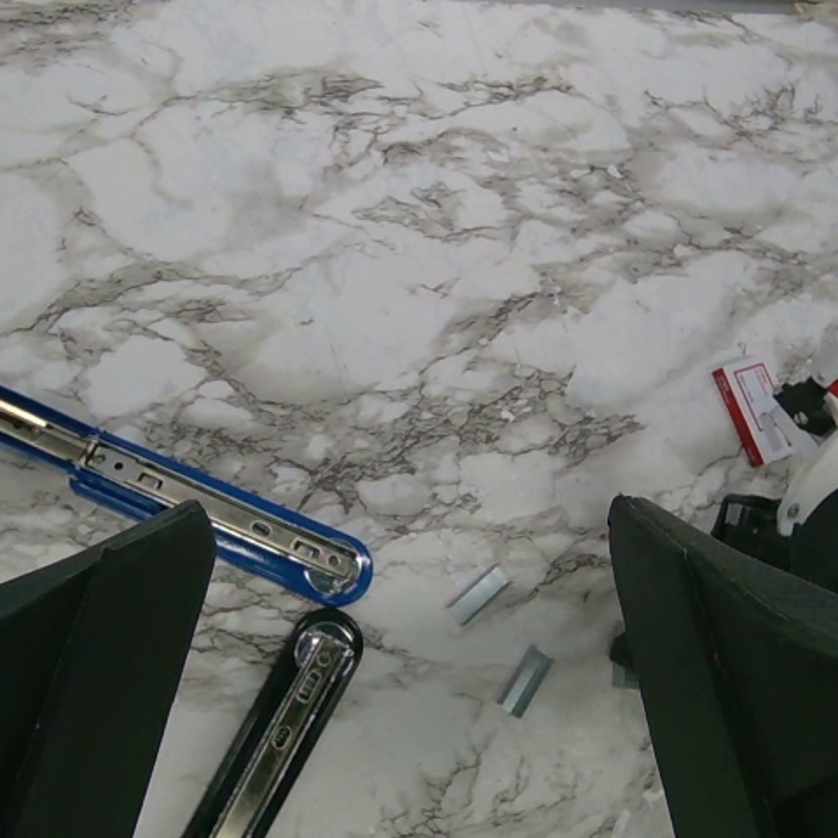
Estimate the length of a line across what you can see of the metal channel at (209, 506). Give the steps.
Actual size: about 13.9 cm
Endpoints: (87, 452), (359, 573)
Size in pixels = sqrt((359 - 87)^2 + (573 - 452)^2) = 298 px
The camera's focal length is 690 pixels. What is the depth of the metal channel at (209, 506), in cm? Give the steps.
Distance from the camera = focal length * actual size / size in pixels = 690 * 13.9 / 298 = 32.2 cm
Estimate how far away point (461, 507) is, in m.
0.381
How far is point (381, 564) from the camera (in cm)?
36.0
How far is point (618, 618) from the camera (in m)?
0.389
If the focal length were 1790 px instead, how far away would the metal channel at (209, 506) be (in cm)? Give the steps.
Distance from the camera = focal length * actual size / size in pixels = 1790 * 13.9 / 298 = 83.5 cm
